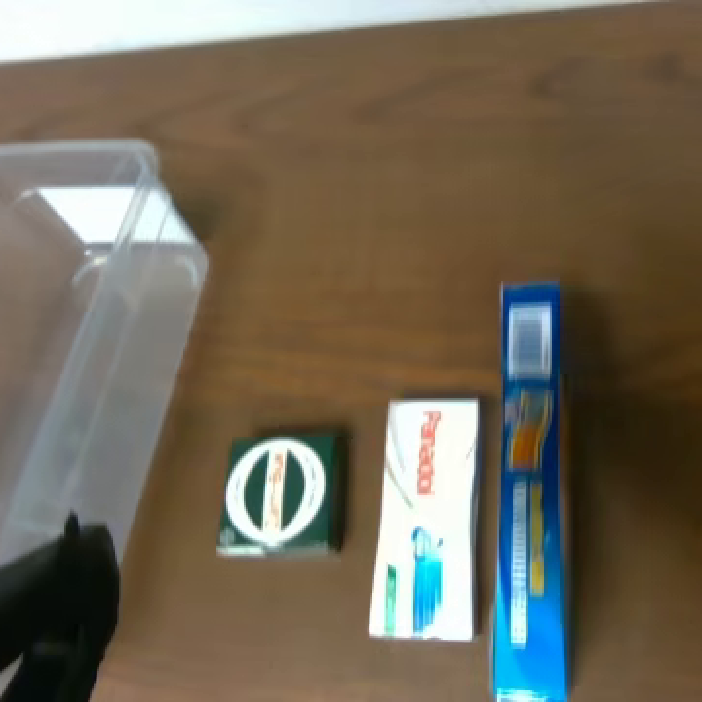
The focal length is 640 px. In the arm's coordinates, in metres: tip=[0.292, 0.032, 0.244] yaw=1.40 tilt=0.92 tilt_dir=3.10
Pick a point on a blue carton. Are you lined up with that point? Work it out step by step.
Blue carton: at (533, 576)
Where the gripper would land if lowered straight down: (499, 636)
Offset right in the image ≈ 0.013 m
Offset up in the image ≈ 0.020 m
Image right, in the arm's axes = (cos(yaw), sin(yaw)) = (cos(1.40), sin(1.40)) = (0.170, 0.985)
Image up, in the arm's axes = (-sin(yaw), cos(yaw)) = (-0.985, 0.170)
Move = offset right · image right + offset up · image up = 0.013 · (0.170, 0.985) + 0.020 · (-0.985, 0.170) = (-0.017, 0.016) m
Target = tip + move = (0.292, 0.032) + (-0.017, 0.016) = (0.275, 0.048) m
Length of the move = √((-0.017)² + 0.016²) = 0.023 m
Lined up (within 0.02 m)? 0.023 ≥ 0.02, so no
